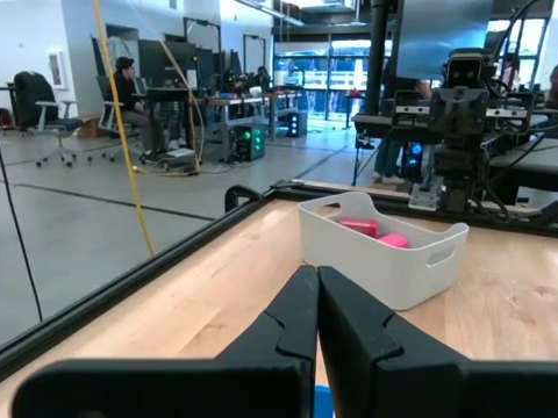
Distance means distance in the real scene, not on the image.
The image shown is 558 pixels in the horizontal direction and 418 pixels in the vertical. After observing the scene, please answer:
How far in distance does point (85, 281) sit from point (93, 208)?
1389 mm

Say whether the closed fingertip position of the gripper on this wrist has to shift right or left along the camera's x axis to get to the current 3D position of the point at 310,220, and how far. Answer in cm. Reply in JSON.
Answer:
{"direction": "right", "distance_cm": 3.2}

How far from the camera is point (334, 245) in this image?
47.4 centimetres

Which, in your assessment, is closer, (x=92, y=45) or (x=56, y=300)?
(x=56, y=300)

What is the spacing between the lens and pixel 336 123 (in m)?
5.588

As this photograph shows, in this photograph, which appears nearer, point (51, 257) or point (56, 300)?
point (56, 300)

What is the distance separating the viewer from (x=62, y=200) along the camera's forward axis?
3.526m

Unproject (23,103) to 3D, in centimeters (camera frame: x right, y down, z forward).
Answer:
(-303.6, -125.2, 445.2)

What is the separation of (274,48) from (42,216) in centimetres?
398.1

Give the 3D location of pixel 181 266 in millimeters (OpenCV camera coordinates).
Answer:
(-136, 80, 525)

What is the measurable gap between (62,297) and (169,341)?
6.334ft

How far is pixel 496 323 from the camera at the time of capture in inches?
16.17

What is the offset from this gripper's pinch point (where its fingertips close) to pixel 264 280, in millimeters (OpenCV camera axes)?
(-29, 73, 381)

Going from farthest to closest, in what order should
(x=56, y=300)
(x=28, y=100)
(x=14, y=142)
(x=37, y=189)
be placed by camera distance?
(x=14, y=142)
(x=28, y=100)
(x=37, y=189)
(x=56, y=300)

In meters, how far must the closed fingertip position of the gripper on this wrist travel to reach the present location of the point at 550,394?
0.076

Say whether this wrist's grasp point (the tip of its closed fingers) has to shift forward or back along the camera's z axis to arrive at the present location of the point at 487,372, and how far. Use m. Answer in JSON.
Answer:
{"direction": "back", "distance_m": 0.075}

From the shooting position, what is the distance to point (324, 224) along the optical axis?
18.83 inches

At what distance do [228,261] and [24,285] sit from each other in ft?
6.773

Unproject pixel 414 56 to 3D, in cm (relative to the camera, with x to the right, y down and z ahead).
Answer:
(38.6, -43.5, 106.8)

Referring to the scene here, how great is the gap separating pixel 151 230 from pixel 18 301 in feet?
3.499

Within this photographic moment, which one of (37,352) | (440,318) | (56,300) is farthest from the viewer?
(56,300)

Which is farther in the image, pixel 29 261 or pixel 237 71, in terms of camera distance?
pixel 237 71

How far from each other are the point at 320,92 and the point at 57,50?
384.3 centimetres

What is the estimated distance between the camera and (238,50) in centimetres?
560.1

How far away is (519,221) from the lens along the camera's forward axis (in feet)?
2.213

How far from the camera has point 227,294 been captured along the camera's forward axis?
0.458 metres

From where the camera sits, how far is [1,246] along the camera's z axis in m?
2.542
